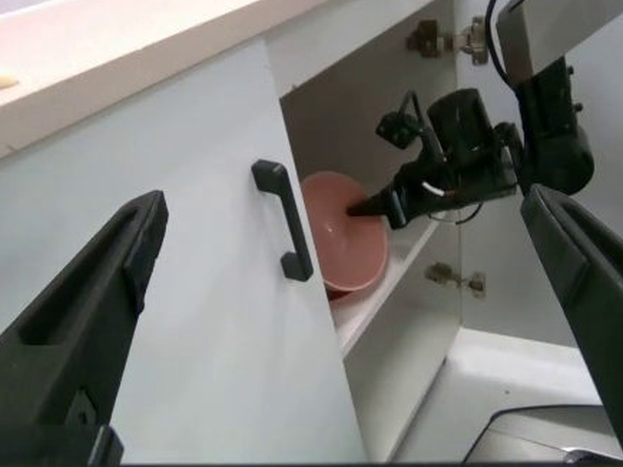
The camera is separated from pixel (573, 310) by eleven centimetres.
Along the camera's viewing axis, pixel (547, 302) is seventy-eight centimetres out.
Measured in 3D, the distance from pixel (232, 333) to pixel (547, 302) is sixty-six centimetres.
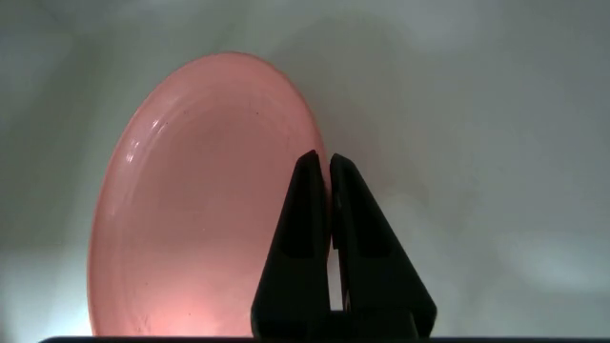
The camera is separated from pixel (550, 79) by twelve centimetres.
Along the camera's viewing axis, pixel (286, 95) is thirteen centimetres out.
Measured in 3D, the distance from pixel (459, 89) to pixel (590, 83) is four centimetres.
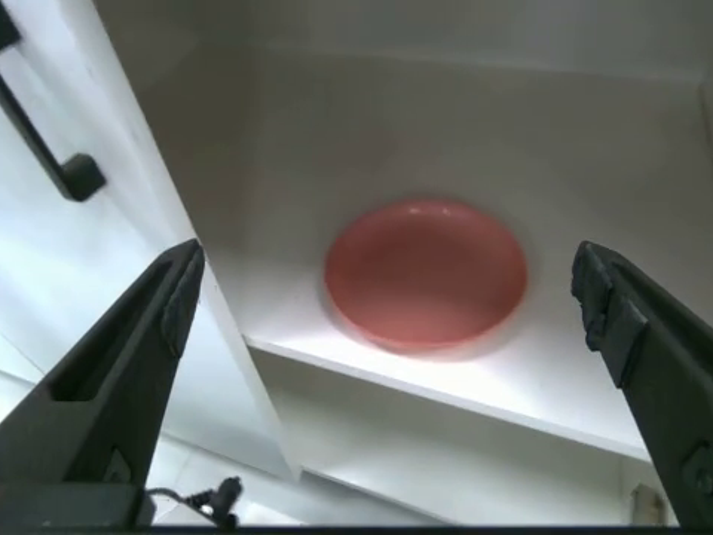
The camera is separated from pixel (707, 211) by forty centimetres.
Along the camera's viewing axis, pixel (334, 57) is sixty-three centimetres out.
Measured in 3D, the distance from pixel (707, 211) to pixel (222, 177) is forty-five centimetres.
